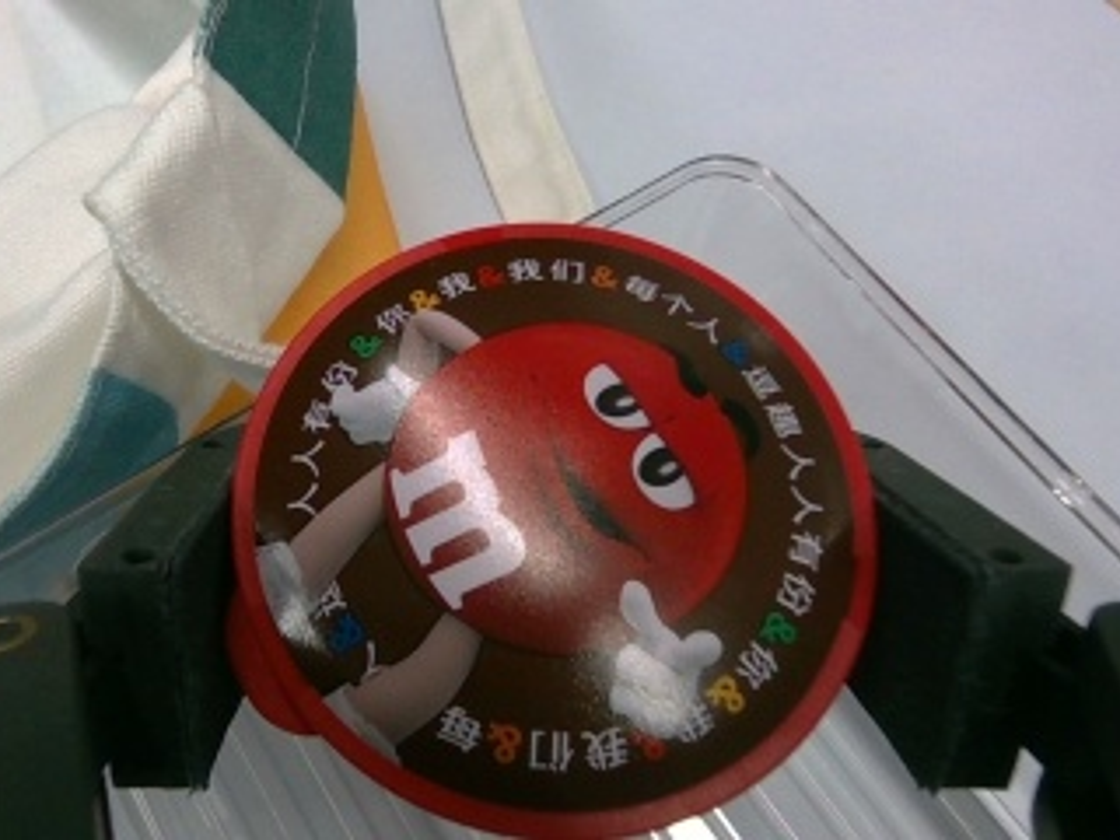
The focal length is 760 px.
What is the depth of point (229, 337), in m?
0.092
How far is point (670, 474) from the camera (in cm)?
8.1
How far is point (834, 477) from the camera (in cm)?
8.1
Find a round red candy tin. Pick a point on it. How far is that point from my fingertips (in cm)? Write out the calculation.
Where the fingertips would meet: at (527, 477), depth ≈ 11.2 cm
Round red candy tin: at (554, 530), depth ≈ 7.8 cm
Ahead = object depth − fingertip depth = 7.8 − 11.2 = -3.4 cm
Right of the fingertips ≈ 0.0 cm
Down from the fingertips ≈ 0.3 cm
Total distance = √(ahead² + right² + down²) = √((-3.4)² + 0.0² + 0.3²) = 3.4 cm
